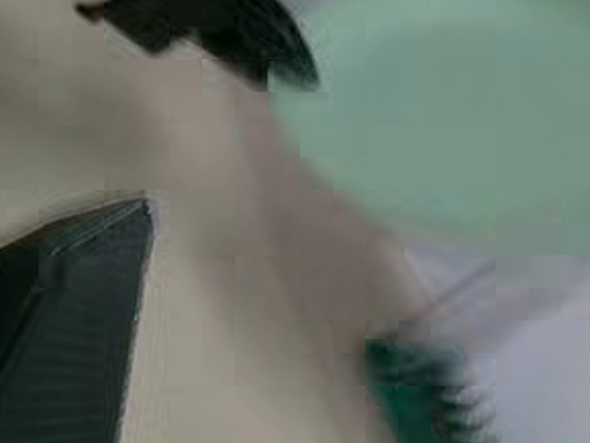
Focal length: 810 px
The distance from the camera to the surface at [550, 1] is 0.417m.
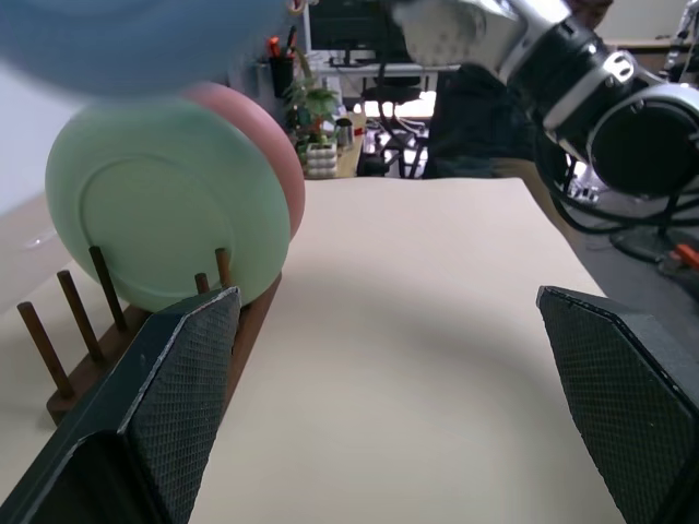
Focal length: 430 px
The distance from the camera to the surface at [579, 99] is 0.276m.
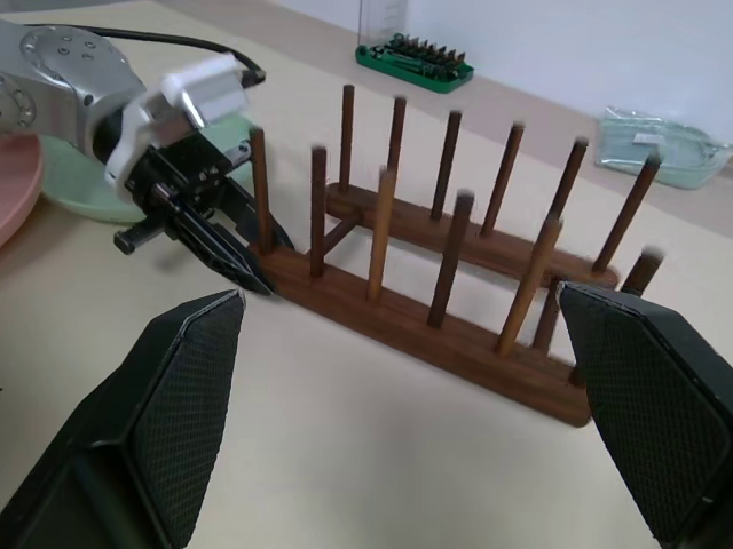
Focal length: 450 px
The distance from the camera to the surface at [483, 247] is 0.325m.
